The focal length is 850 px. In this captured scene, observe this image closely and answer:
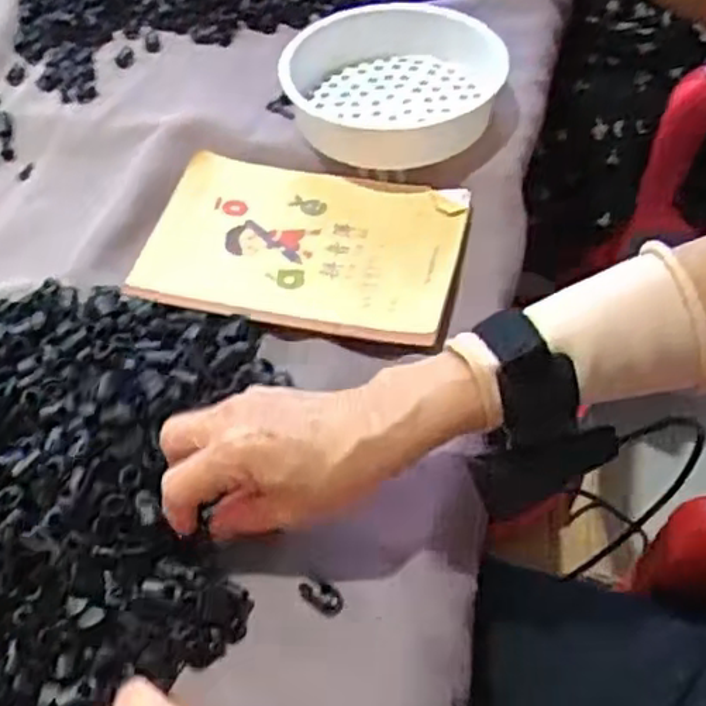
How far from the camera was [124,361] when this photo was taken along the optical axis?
49.7cm

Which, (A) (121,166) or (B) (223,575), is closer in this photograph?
(B) (223,575)

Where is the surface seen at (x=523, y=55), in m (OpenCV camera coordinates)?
(0.140, -0.245, 0.706)

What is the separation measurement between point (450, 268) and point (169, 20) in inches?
15.28

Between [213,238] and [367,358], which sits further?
[213,238]

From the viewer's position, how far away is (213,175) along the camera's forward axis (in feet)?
2.04

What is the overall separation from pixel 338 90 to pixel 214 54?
12.7 cm

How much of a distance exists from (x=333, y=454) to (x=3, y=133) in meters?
0.45

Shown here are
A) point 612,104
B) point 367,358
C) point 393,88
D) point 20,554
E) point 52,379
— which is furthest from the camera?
point 612,104

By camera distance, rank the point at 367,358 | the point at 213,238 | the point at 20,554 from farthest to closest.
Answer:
1. the point at 213,238
2. the point at 367,358
3. the point at 20,554

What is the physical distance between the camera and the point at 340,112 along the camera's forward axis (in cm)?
66.9

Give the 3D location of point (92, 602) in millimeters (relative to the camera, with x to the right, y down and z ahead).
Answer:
(-126, 121, 408)

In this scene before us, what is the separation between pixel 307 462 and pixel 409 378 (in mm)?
67

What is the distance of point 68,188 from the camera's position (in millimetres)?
646

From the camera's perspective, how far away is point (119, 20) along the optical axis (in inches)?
29.16

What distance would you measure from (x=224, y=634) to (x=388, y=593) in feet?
0.28

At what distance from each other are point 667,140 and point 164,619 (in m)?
0.64

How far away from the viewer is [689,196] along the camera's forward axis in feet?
2.84

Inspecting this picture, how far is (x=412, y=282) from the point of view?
1.834 ft

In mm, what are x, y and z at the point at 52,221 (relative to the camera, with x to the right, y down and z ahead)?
(-227, -99, 622)

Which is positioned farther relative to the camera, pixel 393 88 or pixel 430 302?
pixel 393 88

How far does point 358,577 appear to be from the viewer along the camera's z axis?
17.88 inches

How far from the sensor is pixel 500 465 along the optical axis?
1.472ft
